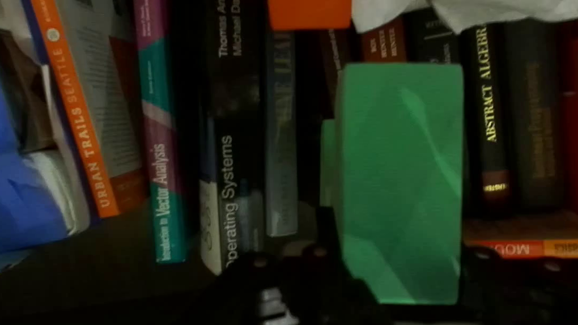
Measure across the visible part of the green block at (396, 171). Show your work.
Real size ≈ 7.5 cm
Endpoints: (396, 63), (396, 305)
Size in pixels = 305 − 63 = 242 px
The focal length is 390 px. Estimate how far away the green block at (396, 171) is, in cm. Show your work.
Distance = focal length × real size ÷ size in pixels = 390 × 7.5 ÷ 242 = 12.1 cm
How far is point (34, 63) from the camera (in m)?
0.235
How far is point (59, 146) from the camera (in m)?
0.239
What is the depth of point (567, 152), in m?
0.255
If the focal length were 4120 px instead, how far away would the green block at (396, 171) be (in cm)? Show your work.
Distance = focal length × real size ÷ size in pixels = 4120 × 7.5 ÷ 242 = 127.7 cm
